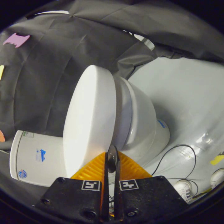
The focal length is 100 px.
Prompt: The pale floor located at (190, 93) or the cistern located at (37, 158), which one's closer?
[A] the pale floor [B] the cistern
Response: [B] the cistern

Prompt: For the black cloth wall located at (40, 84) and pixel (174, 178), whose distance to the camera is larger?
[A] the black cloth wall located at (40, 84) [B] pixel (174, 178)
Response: [A] the black cloth wall located at (40, 84)

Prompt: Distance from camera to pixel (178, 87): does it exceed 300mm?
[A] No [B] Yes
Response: [B] Yes

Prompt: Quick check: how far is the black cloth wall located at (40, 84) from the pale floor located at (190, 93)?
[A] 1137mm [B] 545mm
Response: [A] 1137mm

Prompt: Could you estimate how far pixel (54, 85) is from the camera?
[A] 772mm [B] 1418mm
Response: [A] 772mm

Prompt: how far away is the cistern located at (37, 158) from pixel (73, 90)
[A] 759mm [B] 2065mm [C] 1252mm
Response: [A] 759mm

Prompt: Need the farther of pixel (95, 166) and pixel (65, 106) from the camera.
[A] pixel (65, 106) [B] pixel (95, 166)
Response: [A] pixel (65, 106)

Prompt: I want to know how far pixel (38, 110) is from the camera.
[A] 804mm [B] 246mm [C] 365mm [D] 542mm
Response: [A] 804mm

